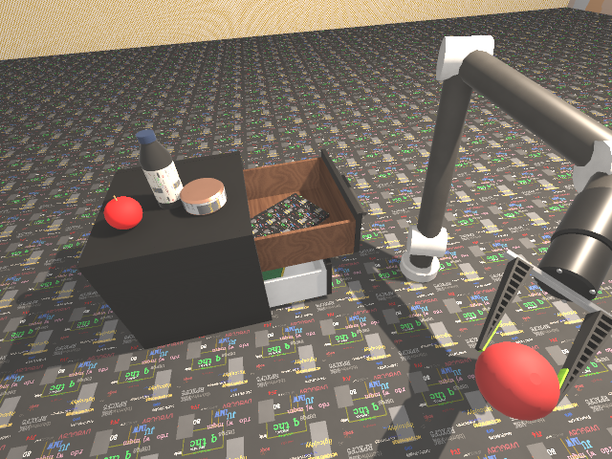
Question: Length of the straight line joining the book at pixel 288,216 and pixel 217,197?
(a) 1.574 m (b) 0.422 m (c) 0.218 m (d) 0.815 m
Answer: (c) 0.218 m

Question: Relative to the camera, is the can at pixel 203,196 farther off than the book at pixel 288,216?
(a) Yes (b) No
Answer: (b) No

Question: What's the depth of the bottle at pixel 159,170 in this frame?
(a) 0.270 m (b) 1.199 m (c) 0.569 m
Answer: (c) 0.569 m

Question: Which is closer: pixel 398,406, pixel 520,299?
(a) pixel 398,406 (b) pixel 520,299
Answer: (a) pixel 398,406

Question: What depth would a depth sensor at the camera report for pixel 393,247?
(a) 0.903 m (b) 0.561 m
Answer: (a) 0.903 m

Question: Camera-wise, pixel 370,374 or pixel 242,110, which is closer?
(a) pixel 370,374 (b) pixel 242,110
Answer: (a) pixel 370,374

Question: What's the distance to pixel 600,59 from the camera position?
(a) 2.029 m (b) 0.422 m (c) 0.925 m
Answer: (a) 2.029 m

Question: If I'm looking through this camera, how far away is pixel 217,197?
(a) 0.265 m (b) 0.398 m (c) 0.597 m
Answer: (c) 0.597 m

